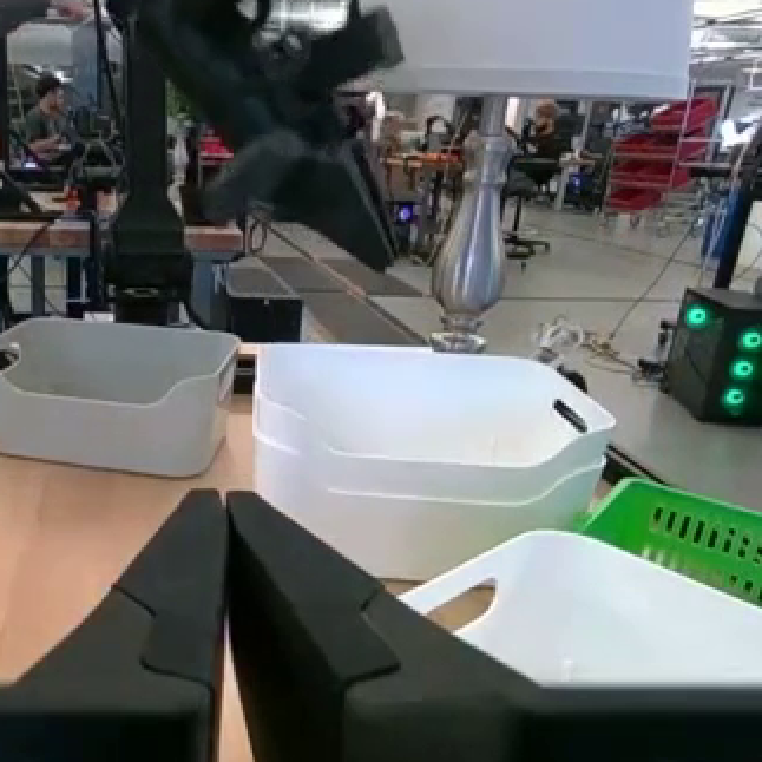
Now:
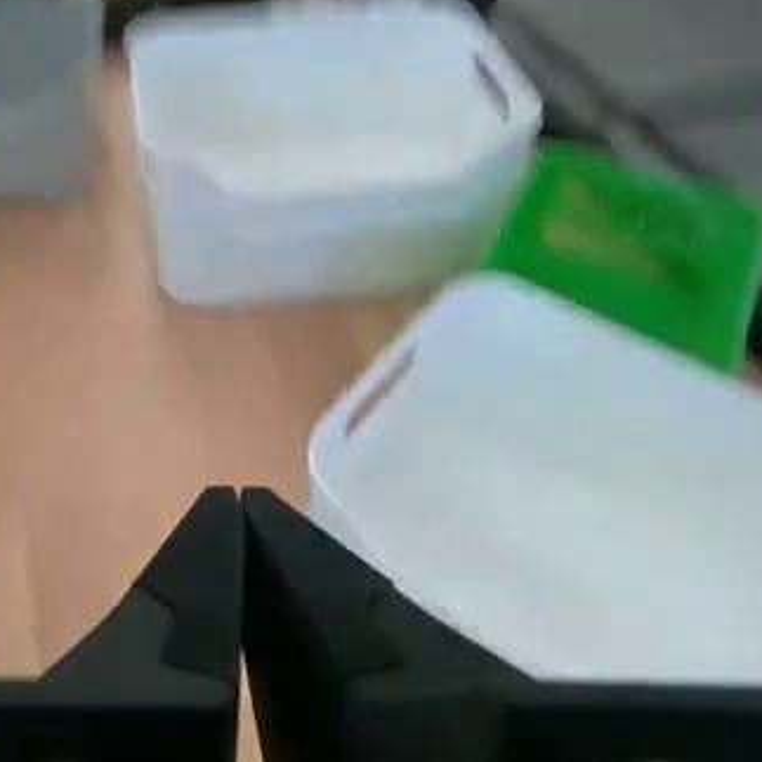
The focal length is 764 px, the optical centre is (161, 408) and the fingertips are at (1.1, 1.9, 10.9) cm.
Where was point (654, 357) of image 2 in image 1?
[723, 600]
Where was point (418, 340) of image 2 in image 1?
[497, 572]
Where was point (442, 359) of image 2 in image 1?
[523, 594]
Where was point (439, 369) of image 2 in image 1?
[522, 603]
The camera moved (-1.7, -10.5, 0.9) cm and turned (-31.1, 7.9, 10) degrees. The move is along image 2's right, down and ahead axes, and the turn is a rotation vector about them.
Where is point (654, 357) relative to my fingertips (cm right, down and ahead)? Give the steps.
In image 1: (723, 600)
Lens distortion: small
Without the rotation = (723, 600) rotated by (31.1, -7.9, -10) degrees = (582, 87)
Shift in y = 87 − 357 = -270 px
Pixels from centre = 87 − 408 = -321 px
Depth = (focal length × move down − pixels from centre × move ahead) / shift = (764 × (-10.5) − (-321) × 0.9) / (-270) = (-8022 − (-288.9)) / (-270) = -7733.1 / (-270) = 28.6 cm
Right of the camera ≈ 18.7 cm
Down from the camera ≈ -1.9 cm
From the fingertips = (right, down, depth) − fingertips = (18.7, -1.9, 28.6) − (1.1, 1.9, 10.9) = (17.6, -3.8, 17.7) cm
Between the fingers? no
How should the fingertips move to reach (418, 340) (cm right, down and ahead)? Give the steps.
In image 1: (497, 572)
Lens distortion: small
Without the rotation = (497, 572) rotated by (31.1, -7.9, -10) degrees = (376, 95)
Shift in y = 95 − 340 = -245 px
Pixels from centre = 95 − 408 = -313 px
Depth = (focal length × move down − pixels from centre × move ahead) / shift = (764 × (-10.5) − (-313) × 0.9) / (-245) = (-8022 − (-281.7)) / (-245) = -7740.3 / (-245) = 31.6 cm
Right of the camera = (x − centre x) × depth / focal length = (418 − 161) × 31.6 / 764 = 10.6 cm
Down from the camera = (y − centre y) × depth / focal length = (340 − 408) × 31.6 / 764 = -2.8 cm
From the fingertips = (right, down, depth) − fingertips = (10.6, -2.8, 31.6) − (1.1, 1.9, 10.9) = (9.5, -4.7, 20.7) cm
Between the fingers? no
